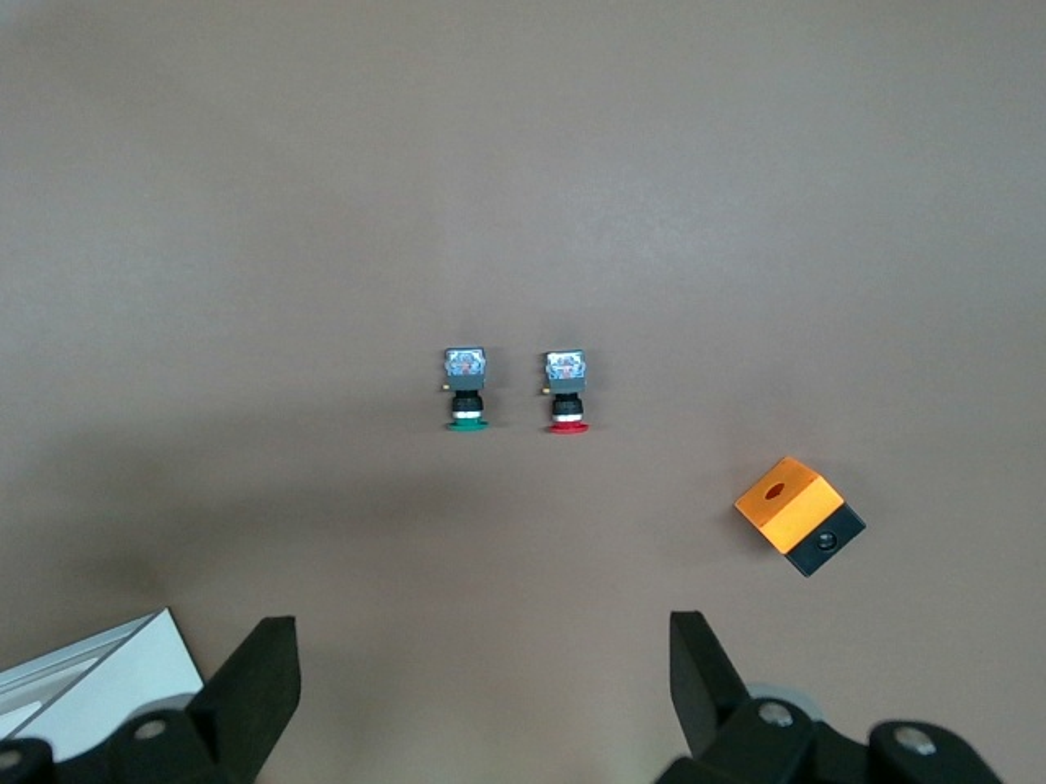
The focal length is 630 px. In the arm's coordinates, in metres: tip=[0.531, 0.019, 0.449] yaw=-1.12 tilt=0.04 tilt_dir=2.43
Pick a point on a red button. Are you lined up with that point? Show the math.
Red button: at (566, 394)
Where the gripper would land: (527, 394)
Offset right in the image ~ 0.037 m
Offset up in the image ~ 0.002 m
Image right, in the arm's axes = (cos(yaw), sin(yaw)) = (cos(-1.12), sin(-1.12)) = (0.436, -0.900)
Image up, in the arm's axes = (-sin(yaw), cos(yaw)) = (0.900, 0.436)
Move = offset right * image right + offset up * image up = 0.037 * (0.436, -0.900) + 0.002 * (0.900, 0.436) = (0.018, -0.032) m
Target = tip + move = (0.531, 0.019) + (0.018, -0.032) = (0.549, -0.013) m
Length of the move = sqrt(0.018**2 + (-0.032)**2) = 0.037 m
Lined up (within 0.02 m)? 0.037 >= 0.02, so no
